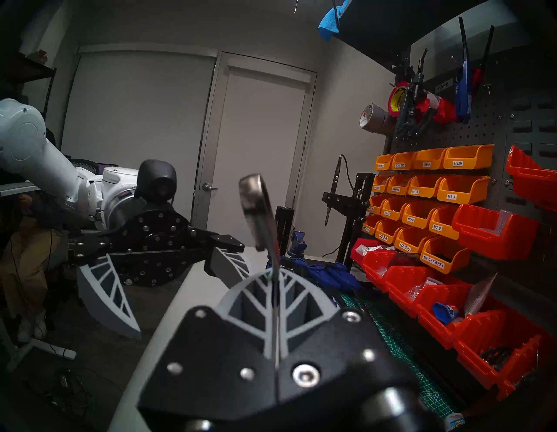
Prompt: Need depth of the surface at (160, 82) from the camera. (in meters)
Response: 2.04 m.

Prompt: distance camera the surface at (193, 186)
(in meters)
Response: 2.28 m.

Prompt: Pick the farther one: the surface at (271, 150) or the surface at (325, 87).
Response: The surface at (271, 150).

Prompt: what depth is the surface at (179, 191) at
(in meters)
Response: 2.27 m.

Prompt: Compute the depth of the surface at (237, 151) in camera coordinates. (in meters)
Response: 2.25 m.

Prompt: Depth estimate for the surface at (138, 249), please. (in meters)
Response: 0.18 m.

